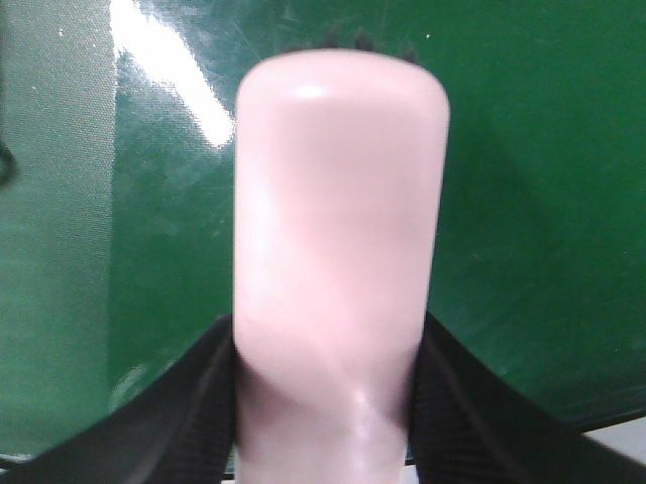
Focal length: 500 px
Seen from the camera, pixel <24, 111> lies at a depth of 24.4 centimeters.
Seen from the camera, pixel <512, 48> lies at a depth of 22.5 centimeters.
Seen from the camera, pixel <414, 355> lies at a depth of 10.9 centimeters.
